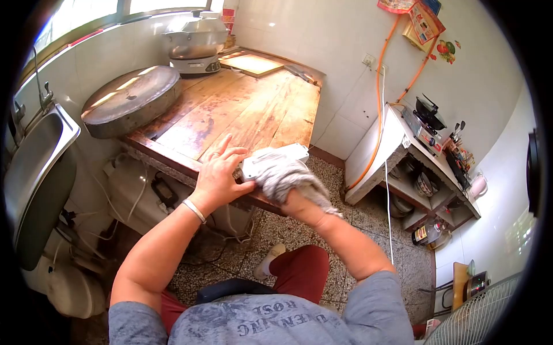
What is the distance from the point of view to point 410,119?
2.934 feet

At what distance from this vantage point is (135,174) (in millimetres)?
560

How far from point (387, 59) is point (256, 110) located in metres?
1.142

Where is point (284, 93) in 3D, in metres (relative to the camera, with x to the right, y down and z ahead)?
(0.054, -0.341, 0.706)

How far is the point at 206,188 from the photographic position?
31.2 centimetres

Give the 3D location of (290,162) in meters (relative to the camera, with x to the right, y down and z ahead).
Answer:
(0.040, -0.024, 0.382)

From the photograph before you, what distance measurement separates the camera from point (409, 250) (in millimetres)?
1170

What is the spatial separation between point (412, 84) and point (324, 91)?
75.9 centimetres

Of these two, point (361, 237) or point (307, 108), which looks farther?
point (307, 108)

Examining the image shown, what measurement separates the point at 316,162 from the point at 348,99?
0.609m

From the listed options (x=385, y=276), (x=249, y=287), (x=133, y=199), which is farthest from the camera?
(x=133, y=199)

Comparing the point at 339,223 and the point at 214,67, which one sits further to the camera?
the point at 214,67

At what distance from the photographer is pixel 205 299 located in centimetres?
35.5

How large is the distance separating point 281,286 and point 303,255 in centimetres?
13.5

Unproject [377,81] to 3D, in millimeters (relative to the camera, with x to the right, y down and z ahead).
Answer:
(806, -698, 1038)

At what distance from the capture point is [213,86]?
616 mm

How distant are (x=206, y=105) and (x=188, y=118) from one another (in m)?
0.088

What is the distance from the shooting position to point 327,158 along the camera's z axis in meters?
1.598

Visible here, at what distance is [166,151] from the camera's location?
0.370 metres

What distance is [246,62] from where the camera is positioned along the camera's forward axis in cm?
84.7

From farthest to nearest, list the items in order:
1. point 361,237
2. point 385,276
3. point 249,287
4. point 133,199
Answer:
point 133,199 → point 249,287 → point 361,237 → point 385,276

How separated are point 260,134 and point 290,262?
44.9 cm

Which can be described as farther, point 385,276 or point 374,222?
point 374,222
